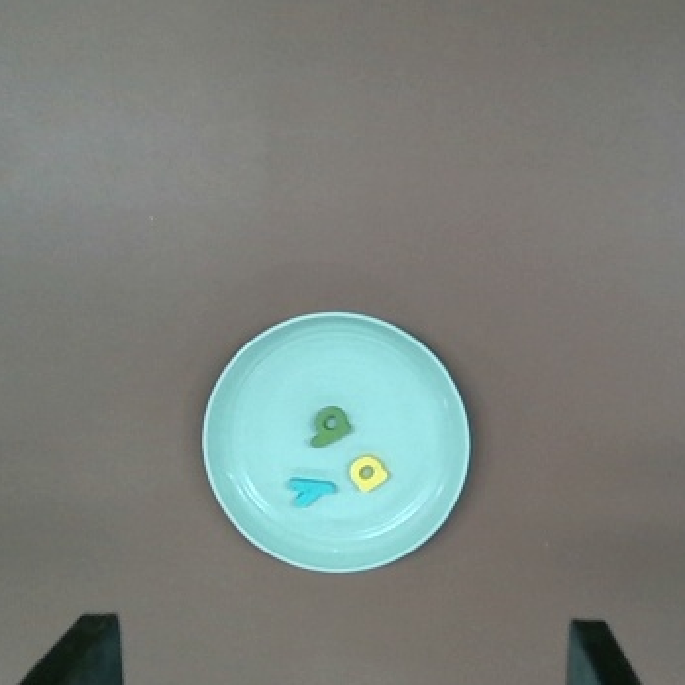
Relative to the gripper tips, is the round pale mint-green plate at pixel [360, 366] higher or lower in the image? higher
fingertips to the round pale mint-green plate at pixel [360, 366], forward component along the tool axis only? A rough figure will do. 16 in
